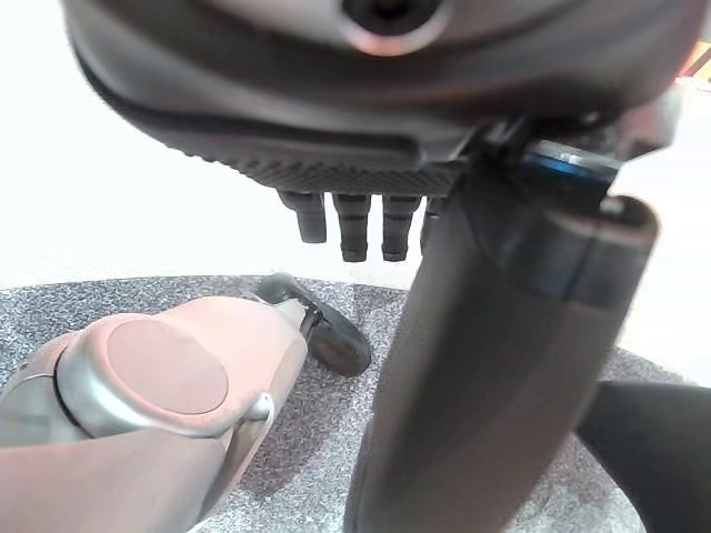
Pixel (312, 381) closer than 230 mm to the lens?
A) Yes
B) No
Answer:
B) No
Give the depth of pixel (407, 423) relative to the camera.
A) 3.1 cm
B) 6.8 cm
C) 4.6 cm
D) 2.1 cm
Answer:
B) 6.8 cm
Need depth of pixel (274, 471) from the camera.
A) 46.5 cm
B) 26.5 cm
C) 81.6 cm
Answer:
A) 46.5 cm
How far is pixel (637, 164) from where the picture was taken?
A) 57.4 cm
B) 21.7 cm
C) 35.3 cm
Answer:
A) 57.4 cm
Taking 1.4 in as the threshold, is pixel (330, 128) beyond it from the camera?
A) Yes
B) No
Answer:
A) Yes
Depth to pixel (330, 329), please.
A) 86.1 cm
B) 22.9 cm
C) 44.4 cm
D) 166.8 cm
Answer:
C) 44.4 cm
